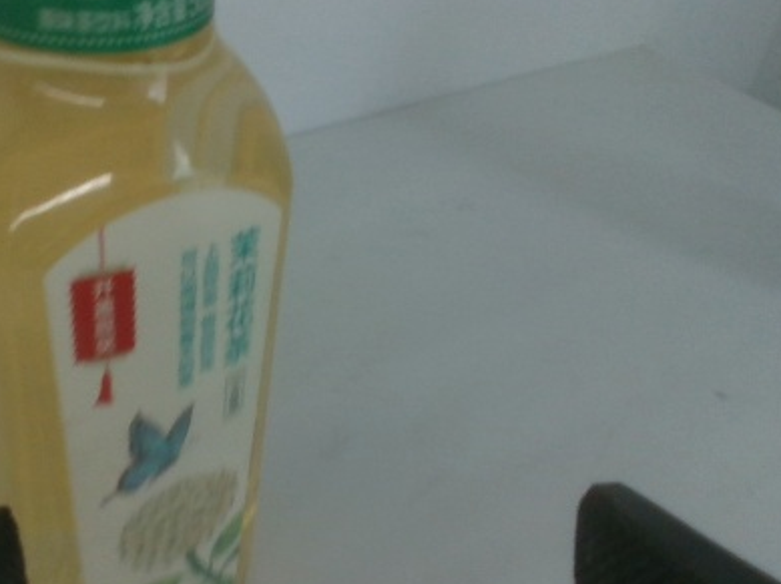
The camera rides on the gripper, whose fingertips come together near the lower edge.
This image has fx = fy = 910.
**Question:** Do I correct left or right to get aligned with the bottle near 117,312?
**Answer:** left

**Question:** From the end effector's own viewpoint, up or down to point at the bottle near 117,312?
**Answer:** up

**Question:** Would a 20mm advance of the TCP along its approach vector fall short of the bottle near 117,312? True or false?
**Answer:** true

